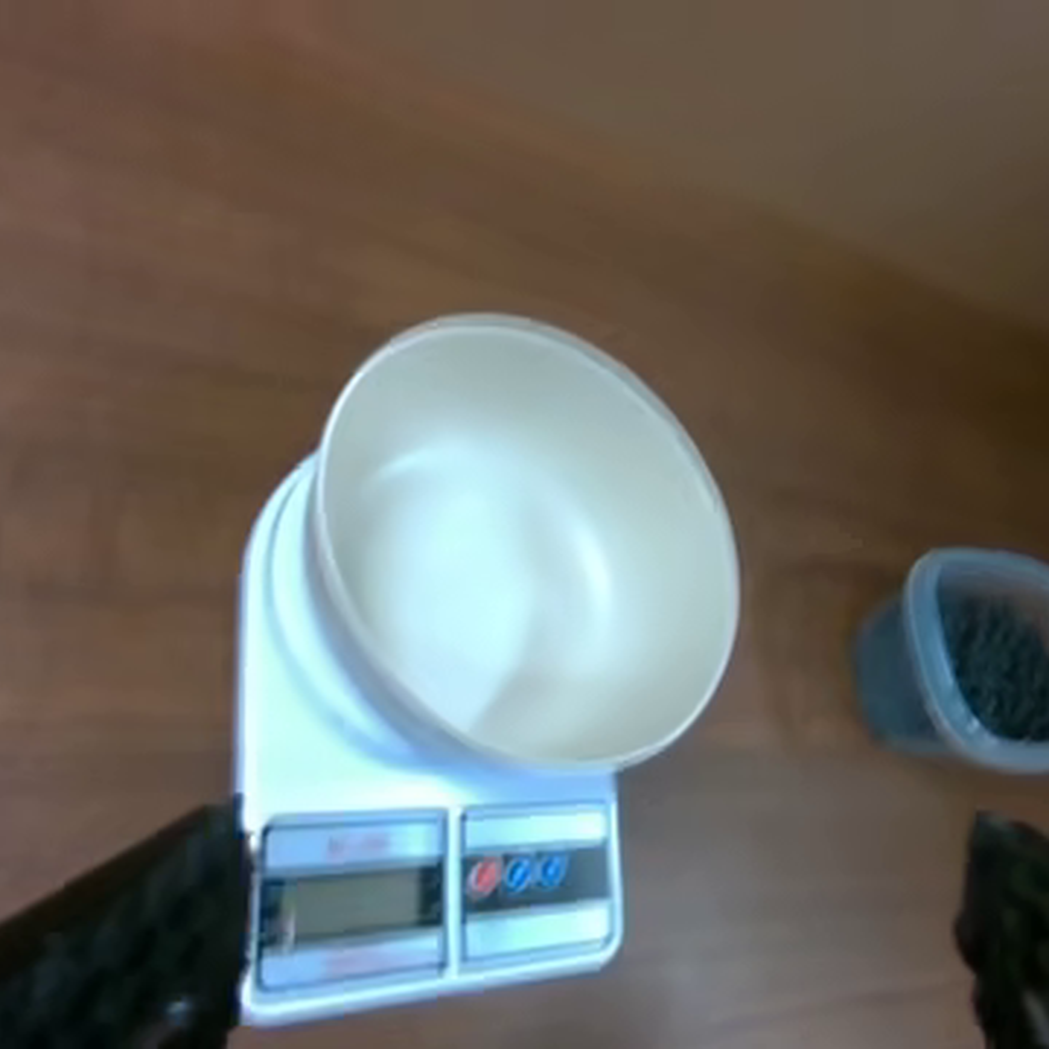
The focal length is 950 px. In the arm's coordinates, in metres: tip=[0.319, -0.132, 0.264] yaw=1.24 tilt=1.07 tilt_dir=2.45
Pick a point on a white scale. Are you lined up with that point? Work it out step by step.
White scale: pixel (438, 875)
Where the gripper would land if lowered vertically: (139, 981)
Offset right in the picture ≈ 0.090 m
Offset up in the picture ≈ 0.039 m
Picture right, in the arm's axes = (cos(yaw), sin(yaw)) = (cos(1.24), sin(1.24)) = (0.325, 0.946)
Picture up, in the arm's axes = (-sin(yaw), cos(yaw)) = (-0.946, 0.325)
Move = offset right · picture right + offset up · picture up = 0.090 · (0.325, 0.946) + 0.039 · (-0.946, 0.325) = (-0.008, 0.098) m
New position = tip + move = (0.319, -0.132) + (-0.008, 0.098) = (0.311, -0.034) m
Length of the move = √((-0.008)² + 0.098²) = 0.098 m
Lined up (within 0.02 m)? 0.098 ≥ 0.02, so no
